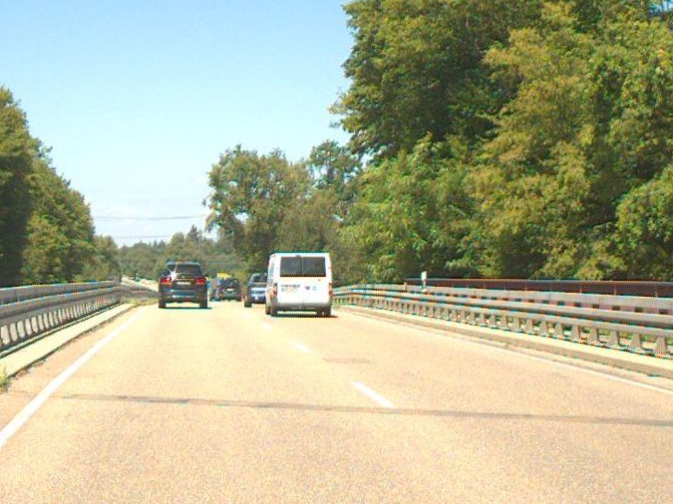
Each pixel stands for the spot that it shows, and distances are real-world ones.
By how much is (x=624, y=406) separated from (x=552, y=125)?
39.3 meters

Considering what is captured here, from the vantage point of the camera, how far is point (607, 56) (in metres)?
49.1

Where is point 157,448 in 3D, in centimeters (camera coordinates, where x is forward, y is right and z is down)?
(1230, -138, 144)

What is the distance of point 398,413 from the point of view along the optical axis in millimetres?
14748

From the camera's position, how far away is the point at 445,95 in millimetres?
65105

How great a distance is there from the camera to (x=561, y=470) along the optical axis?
1102cm

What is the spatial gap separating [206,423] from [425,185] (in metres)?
45.1

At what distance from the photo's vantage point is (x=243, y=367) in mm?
21016

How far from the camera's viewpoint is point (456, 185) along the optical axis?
60.0m

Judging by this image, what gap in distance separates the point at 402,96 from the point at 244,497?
178 feet

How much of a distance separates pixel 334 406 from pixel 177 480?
4970 millimetres

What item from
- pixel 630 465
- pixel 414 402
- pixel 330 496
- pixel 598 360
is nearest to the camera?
pixel 330 496

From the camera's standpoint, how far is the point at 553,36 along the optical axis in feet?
174

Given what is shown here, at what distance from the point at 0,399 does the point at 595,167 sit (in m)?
40.0

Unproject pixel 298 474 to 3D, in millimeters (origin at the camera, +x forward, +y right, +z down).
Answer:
(10846, -256, 1428)

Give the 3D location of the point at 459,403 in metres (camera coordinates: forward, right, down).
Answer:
(15.98, 1.20, 1.43)

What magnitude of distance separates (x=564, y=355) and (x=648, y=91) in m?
33.5

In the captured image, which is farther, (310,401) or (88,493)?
(310,401)

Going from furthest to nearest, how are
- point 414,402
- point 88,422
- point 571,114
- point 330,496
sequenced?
1. point 571,114
2. point 414,402
3. point 88,422
4. point 330,496

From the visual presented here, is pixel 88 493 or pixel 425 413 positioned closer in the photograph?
pixel 88 493

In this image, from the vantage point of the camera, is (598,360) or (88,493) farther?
(598,360)

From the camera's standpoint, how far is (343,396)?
16499 millimetres

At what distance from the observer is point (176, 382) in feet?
59.4
